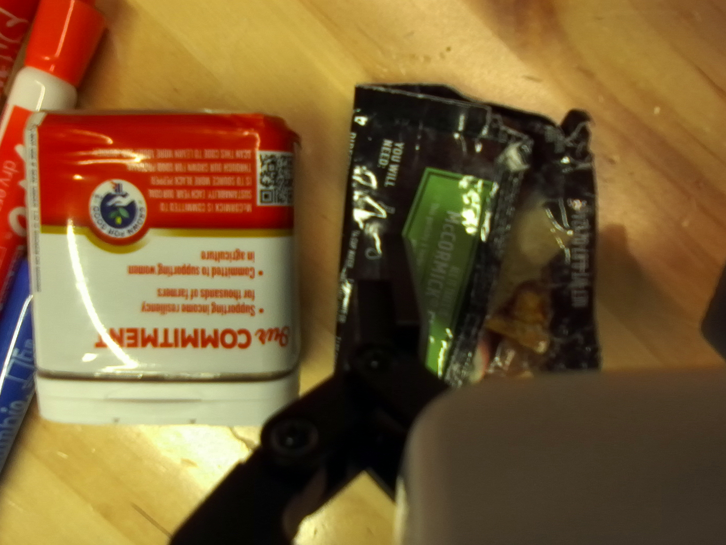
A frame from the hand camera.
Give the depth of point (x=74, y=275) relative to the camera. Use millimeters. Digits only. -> 133
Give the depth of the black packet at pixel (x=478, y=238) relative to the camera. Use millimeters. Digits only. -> 157
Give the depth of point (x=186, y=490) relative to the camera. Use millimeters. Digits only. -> 187
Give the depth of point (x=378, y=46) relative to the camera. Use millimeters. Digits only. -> 170
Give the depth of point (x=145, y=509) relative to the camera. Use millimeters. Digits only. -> 187
